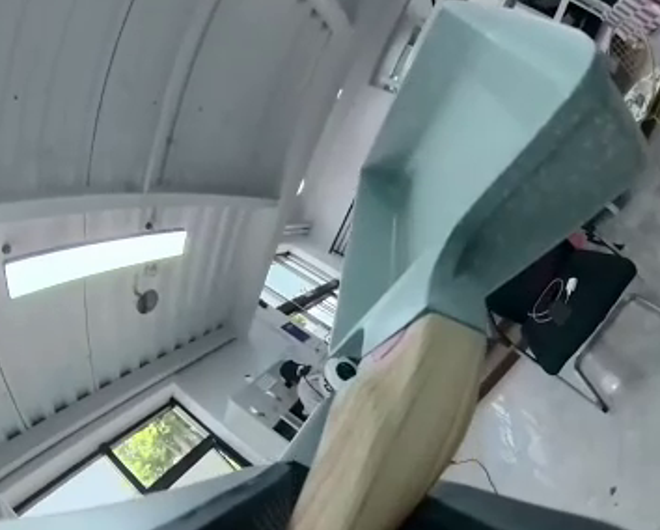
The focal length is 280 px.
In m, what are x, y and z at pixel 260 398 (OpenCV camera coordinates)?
(-0.686, 1.271, 2.472)

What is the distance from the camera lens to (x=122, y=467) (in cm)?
180.2

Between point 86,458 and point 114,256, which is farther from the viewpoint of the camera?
point 86,458

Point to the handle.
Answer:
(364, 469)

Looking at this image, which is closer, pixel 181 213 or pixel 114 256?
pixel 114 256

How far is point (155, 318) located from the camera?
250.2 centimetres

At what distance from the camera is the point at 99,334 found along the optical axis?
193.6 cm

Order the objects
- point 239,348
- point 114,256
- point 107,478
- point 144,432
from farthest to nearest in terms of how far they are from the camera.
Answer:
point 239,348
point 144,432
point 107,478
point 114,256

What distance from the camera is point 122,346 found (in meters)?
2.213

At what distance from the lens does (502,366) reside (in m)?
1.920

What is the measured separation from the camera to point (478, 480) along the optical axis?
1.270 m

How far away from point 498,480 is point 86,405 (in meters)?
3.302

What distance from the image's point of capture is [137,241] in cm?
160.1

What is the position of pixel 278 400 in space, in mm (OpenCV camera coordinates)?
(-507, 1303, 2506)

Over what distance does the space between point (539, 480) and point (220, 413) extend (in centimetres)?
284.7

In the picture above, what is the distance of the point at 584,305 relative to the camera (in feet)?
2.706

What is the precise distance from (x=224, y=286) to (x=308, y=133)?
2017mm

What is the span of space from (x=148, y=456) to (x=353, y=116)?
27.740 ft

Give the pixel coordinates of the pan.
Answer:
[483, 168]
